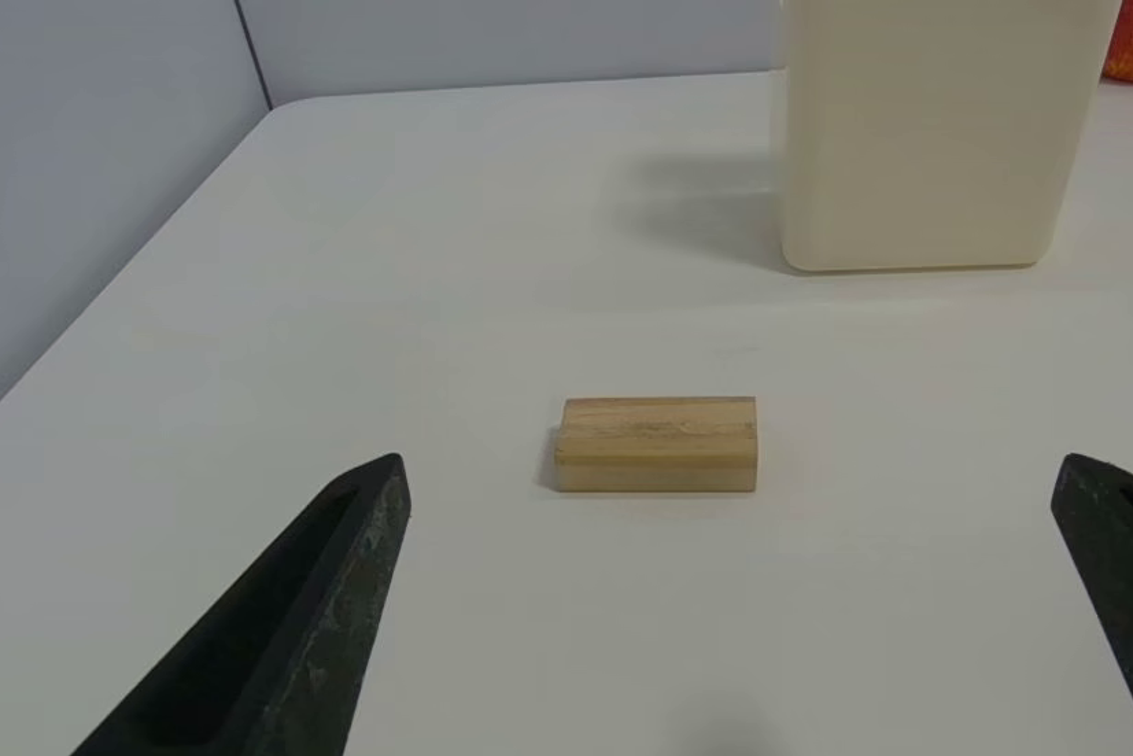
Suppose the right side of the image were blacked out. Would the box at x=933, y=139 be hidden?
Options: no | yes
=> yes
Would a person facing the camera need to reach to their left to get the box at x=933, y=139?
Options: yes | no
=> yes
